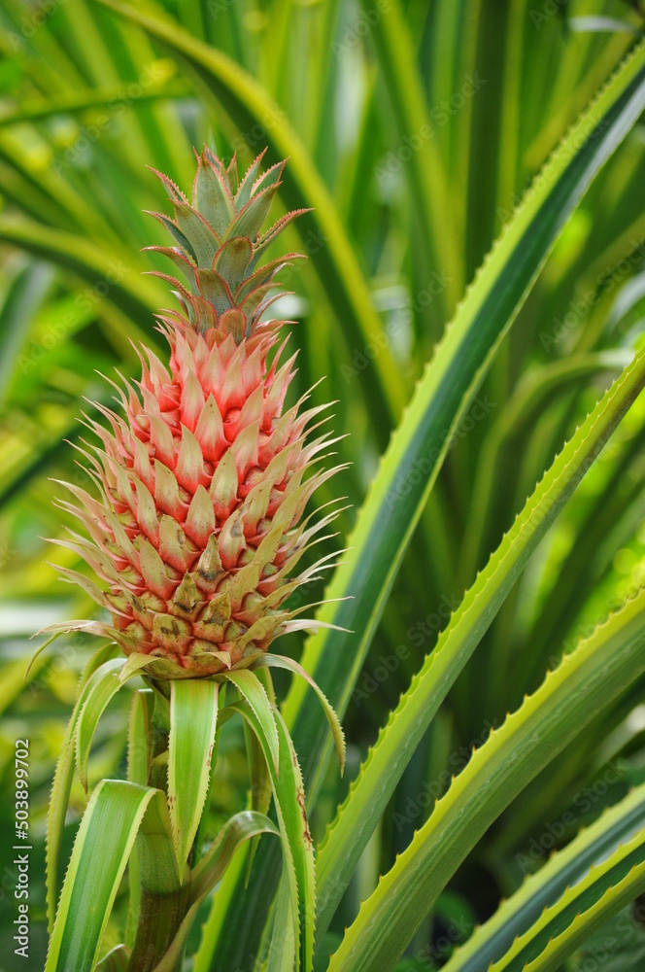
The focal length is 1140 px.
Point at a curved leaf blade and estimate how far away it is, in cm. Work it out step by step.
Pixel: (189, 756)
Endpoints: (180, 873), (195, 678)
Apparent span = sqrt((195 - 180)^2 + (873 - 678)^2) = 196 px
Real span ≈ 7.1 cm
Depth = focal length * real span / apparent span = 1140 * 7.1 / 196 = 41.3 cm
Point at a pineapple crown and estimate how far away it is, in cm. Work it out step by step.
Pixel: (225, 245)
Endpoints: (206, 146), (225, 334)
Apparent span = sqrt((225 - 206)^2 + (334 - 146)^2) = 189 px
Real span ≈ 7.7 cm
Depth = focal length * real span / apparent span = 1140 * 7.7 / 189 = 46.4 cm
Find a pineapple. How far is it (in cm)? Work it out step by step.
Pixel: (206, 455)
Endpoints: (183, 676), (233, 159)
Apparent span = sqrt((233 - 183)^2 + (676 - 159)^2) = 519 px
Real span ≈ 20.7 cm
Depth = focal length * real span / apparent span = 1140 * 20.7 / 519 = 45.5 cm
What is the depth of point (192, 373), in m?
0.451
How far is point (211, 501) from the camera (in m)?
0.445
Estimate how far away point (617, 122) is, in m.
0.644
